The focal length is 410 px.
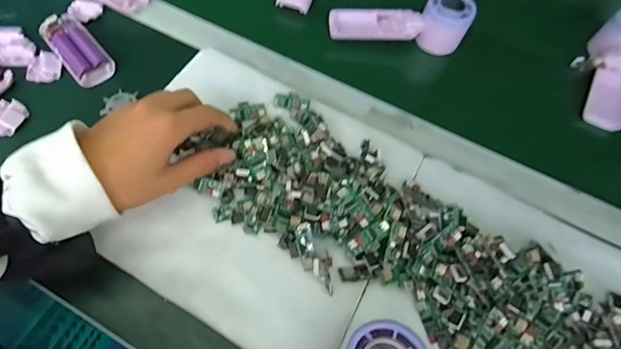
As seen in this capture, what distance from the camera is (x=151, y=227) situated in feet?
1.153

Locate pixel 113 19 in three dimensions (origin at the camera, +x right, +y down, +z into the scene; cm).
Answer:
(-24.1, -18.9, 47.1)

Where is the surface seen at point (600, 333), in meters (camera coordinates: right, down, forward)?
(0.229, 0.127, 0.370)

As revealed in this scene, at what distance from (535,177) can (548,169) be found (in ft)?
0.386

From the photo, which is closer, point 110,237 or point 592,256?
point 110,237

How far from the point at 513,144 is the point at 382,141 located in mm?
232

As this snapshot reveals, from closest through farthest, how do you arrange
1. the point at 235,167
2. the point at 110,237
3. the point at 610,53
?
the point at 110,237
the point at 235,167
the point at 610,53

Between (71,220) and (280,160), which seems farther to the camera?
(280,160)

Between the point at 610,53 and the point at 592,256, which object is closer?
the point at 592,256

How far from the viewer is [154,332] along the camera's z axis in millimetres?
346

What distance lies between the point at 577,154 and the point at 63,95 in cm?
59.6

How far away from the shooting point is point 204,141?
0.384 meters

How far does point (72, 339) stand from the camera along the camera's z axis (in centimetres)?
76.5

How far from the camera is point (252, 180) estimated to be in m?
0.374

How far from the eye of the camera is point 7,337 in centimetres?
57.3

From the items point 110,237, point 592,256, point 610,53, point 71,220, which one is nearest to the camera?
point 71,220

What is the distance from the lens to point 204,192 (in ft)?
1.214

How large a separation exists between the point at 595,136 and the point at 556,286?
0.789 ft

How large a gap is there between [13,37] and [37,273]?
0.940 ft

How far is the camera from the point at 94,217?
0.912 ft

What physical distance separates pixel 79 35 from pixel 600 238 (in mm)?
578

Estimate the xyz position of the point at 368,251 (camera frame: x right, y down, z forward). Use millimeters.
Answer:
(47, 65, 364)

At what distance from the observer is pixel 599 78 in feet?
1.711
